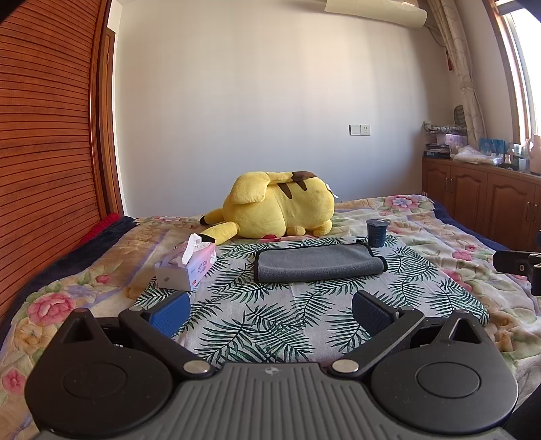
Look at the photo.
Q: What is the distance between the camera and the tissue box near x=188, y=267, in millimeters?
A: It's 471 mm away.
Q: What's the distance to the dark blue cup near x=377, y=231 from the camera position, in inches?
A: Roughly 25 in from the viewpoint.
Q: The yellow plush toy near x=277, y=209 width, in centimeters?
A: About 21 cm across.
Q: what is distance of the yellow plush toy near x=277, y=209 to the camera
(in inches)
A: Close to 32 in.
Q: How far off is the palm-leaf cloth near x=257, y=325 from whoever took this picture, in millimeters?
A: Around 379 mm.
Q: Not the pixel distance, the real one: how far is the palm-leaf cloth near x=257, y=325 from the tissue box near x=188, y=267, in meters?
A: Approximately 0.19 m.
